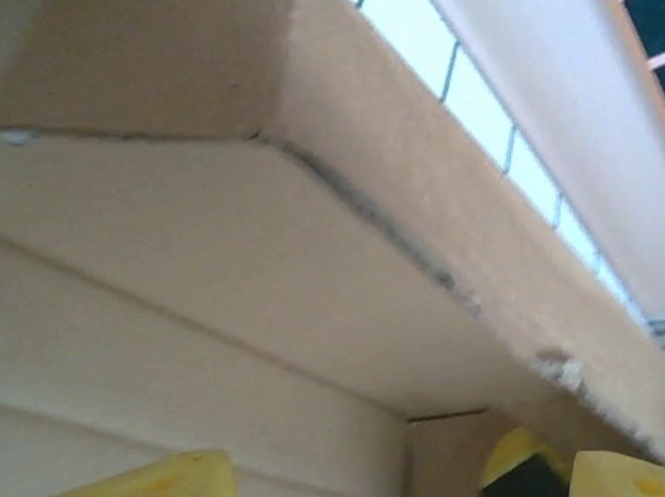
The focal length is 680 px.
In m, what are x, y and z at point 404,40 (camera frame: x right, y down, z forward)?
(0.049, -0.142, 0.455)

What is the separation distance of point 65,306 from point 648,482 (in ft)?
0.71

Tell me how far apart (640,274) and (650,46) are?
0.34 meters

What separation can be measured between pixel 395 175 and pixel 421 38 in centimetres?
35.3

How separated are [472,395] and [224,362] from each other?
0.403 ft

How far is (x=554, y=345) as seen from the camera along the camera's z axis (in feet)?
0.65

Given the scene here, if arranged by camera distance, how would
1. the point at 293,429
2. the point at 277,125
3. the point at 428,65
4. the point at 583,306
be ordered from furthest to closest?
the point at 428,65 → the point at 293,429 → the point at 583,306 → the point at 277,125

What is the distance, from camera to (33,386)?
0.24 meters

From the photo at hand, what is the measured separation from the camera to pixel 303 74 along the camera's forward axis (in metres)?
0.13

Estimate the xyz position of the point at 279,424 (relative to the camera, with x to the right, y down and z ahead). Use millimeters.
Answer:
(-24, 81, 317)

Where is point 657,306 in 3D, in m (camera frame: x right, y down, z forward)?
(0.411, 0.074, 0.823)

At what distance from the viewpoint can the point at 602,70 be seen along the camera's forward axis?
546mm

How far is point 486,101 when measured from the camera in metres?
0.54

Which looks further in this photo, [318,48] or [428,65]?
[428,65]

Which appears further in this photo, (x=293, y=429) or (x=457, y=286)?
(x=293, y=429)

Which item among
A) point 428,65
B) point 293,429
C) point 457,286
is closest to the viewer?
point 457,286

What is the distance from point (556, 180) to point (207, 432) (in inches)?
18.06

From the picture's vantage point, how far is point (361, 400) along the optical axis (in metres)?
0.36

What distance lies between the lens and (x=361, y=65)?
0.15 metres

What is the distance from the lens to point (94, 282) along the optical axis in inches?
10.14

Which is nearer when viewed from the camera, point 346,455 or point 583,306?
point 583,306

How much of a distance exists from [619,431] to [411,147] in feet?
0.49

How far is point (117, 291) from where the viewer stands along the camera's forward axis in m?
0.26
